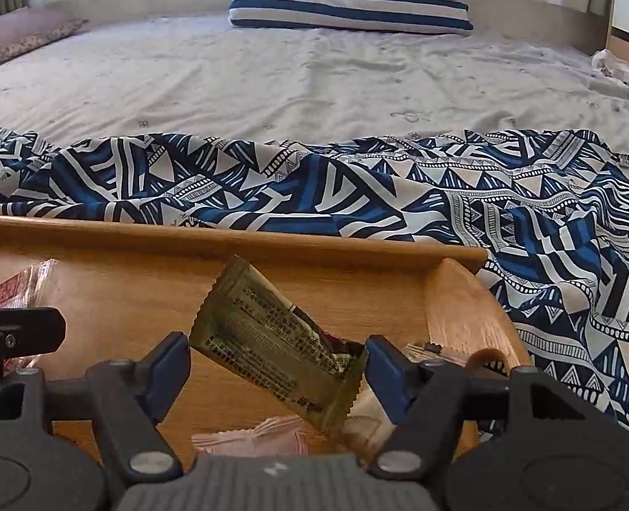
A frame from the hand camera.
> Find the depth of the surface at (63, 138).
408 millimetres.
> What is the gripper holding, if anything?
It is holding a small gold-brown wrapped packet between its two fingers.
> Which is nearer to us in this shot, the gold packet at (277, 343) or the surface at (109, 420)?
The surface at (109, 420).
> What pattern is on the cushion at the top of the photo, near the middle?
Blue and white stripes
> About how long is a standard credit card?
A standard credit card is about 8.6 centimetres long.
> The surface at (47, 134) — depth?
421 millimetres.
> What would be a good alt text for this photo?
A robot gripper works above a wooden tray of small wrapped items, with a bed in the background.
